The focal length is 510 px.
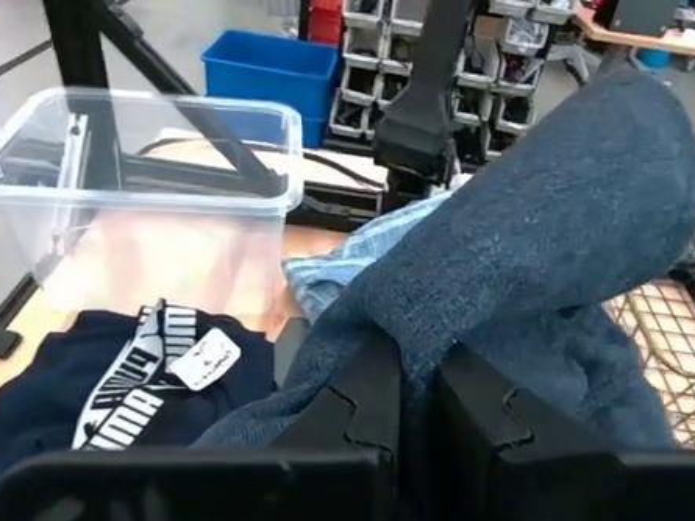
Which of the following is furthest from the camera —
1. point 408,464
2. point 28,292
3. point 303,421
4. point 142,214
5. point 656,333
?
point 656,333

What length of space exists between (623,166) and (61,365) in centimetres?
43.5

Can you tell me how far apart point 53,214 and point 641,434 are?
1.344ft

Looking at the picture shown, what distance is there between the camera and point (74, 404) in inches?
15.05

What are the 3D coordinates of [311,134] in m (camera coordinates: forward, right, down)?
(2.206, -0.157, -0.550)

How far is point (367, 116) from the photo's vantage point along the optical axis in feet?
7.39

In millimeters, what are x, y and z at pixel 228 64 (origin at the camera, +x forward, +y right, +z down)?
(2021, -477, -788)

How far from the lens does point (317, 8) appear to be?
2485 mm

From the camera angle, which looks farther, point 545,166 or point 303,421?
point 545,166

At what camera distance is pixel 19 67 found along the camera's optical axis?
2.76m

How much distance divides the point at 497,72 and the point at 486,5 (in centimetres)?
26.5

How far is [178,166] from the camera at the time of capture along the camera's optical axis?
0.56 meters

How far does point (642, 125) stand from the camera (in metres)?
0.11

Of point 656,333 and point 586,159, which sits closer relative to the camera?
point 586,159

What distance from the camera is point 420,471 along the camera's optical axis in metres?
0.08

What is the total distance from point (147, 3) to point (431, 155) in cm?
382.3

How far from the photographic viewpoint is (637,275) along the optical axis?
0.384ft

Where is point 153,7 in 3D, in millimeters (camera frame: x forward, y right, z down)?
(3554, -1374, -1801)

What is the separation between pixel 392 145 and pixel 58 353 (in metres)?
0.38

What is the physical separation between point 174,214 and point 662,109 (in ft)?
1.16

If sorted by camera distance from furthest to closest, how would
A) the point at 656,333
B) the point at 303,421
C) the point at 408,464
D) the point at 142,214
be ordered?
1. the point at 656,333
2. the point at 142,214
3. the point at 408,464
4. the point at 303,421

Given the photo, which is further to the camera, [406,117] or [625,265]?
[406,117]

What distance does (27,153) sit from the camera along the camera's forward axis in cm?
42.9
